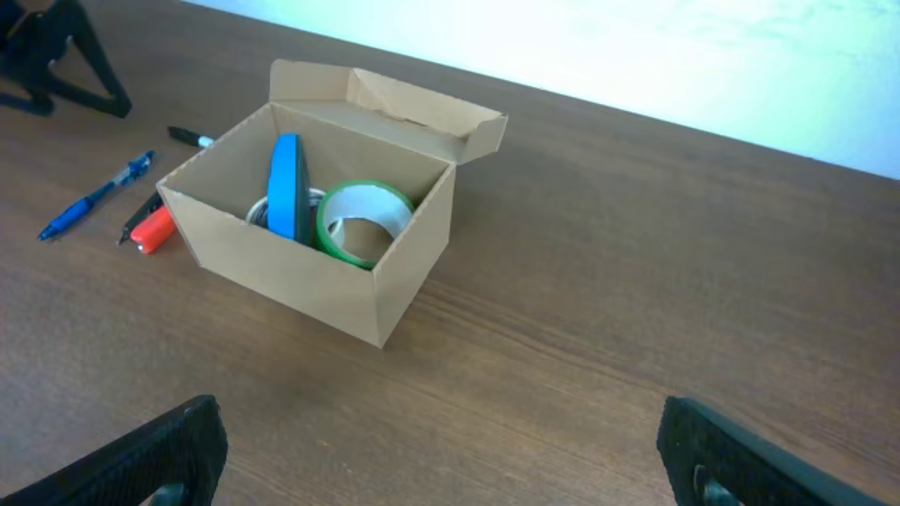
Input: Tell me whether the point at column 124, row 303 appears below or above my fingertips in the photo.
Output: Above.
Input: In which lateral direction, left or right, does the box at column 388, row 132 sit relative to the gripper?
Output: Left.
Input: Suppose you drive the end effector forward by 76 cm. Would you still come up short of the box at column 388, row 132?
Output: No.
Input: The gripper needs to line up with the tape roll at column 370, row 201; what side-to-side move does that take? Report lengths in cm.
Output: 7.1 cm left.
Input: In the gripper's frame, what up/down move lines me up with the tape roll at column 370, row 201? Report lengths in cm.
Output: 6.1 cm down.
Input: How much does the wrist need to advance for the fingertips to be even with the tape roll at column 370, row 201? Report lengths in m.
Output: About 0.326 m.
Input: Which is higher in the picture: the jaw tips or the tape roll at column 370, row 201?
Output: The tape roll at column 370, row 201.
